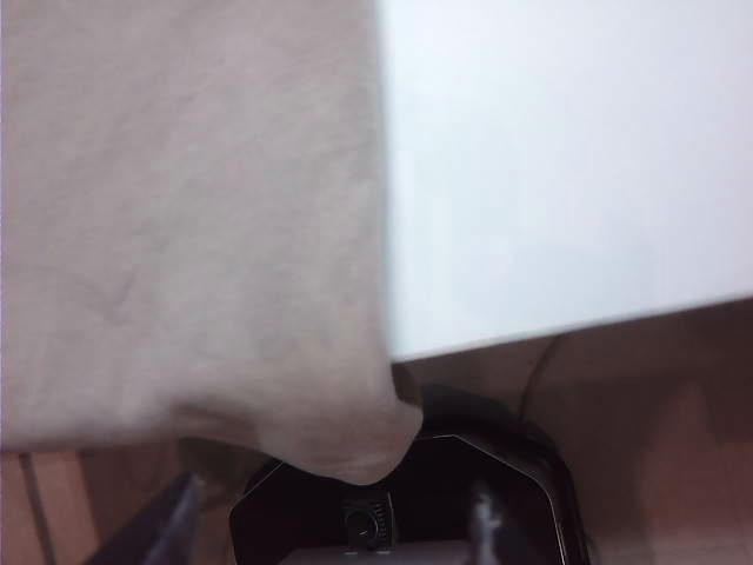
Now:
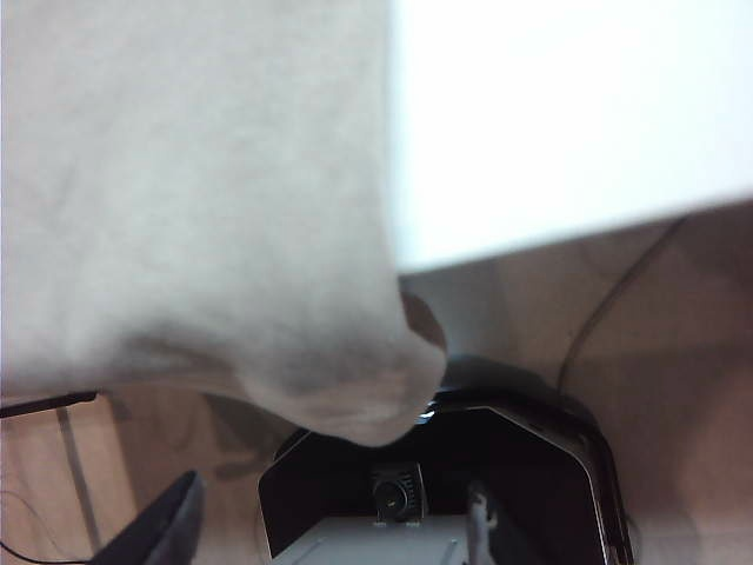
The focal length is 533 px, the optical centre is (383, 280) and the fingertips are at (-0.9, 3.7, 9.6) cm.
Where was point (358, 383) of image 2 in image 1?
[356, 438]
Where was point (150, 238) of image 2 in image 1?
[200, 334]
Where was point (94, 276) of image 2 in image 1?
[149, 358]
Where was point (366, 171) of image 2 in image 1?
[371, 296]
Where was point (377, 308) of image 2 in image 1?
[375, 387]
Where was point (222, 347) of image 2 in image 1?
[253, 414]
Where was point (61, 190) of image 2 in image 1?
[121, 290]
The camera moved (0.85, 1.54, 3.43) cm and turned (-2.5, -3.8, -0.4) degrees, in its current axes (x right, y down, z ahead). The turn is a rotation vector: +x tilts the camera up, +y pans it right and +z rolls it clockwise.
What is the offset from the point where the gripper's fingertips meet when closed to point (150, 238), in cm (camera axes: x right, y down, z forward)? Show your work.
Match in image 1: (200, 334)
Lens distortion: small
Corrected for the turn = (200, 334) rotated by (2.5, 3.8, 0.4) degrees = (239, 309)
Shift in x = 239 − 150 = 89 px
Pixels from centre = 239 − 383 = -144 px
Depth = (focal length × move right − pixels from centre × move ahead) / shift = (533 × 0.85 − (-144) × 3.43) / 89 = (453.05 − (-493.92)) / 89 = 946.97 / 89 = 10.6 cm
Right of the camera = (x − centre x) × depth / focal length = (150 − 383) × 10.6 / 533 = -4.6 cm
Down from the camera = (y − centre y) × depth / focal length = (238 − 280) × 10.6 / 533 = -0.8 cm
Offset = (right, down, depth) − fingertips = (-4.6, -0.8, 10.6) − (-0.9, 3.7, 9.6) = (-3.7, -4.5, 1.0) cm
Is that point where the fingertips would close? no
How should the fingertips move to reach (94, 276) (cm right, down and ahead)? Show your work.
Match in image 1: (149, 358)
Lens distortion: small
Corrected for the turn = (149, 358) rotated by (2.5, 3.8, 0.4) degrees = (191, 331)
Shift in x = 191 − 94 = 97 px
Pixels from centre = 191 − 383 = -192 px
Depth = (focal length × move right − pixels from centre × move ahead) / shift = (533 × 0.85 − (-192) × 3.43) / 97 = (453.05 − (-658.56)) / 97 = 1111.61 / 97 = 11.5 cm
Right of the camera = (x − centre x) × depth / focal length = (94 − 383) × 11.5 / 533 = -6.2 cm
Down from the camera = (y − centre y) × depth / focal length = (276 − 280) × 11.5 / 533 = -0.1 cm
Offset = (right, down, depth) − fingertips = (-6.2, -0.1, 11.5) − (-0.9, 3.7, 9.6) = (-5.3, -3.8, 1.9) cm
Is that point where the fingertips would close? no
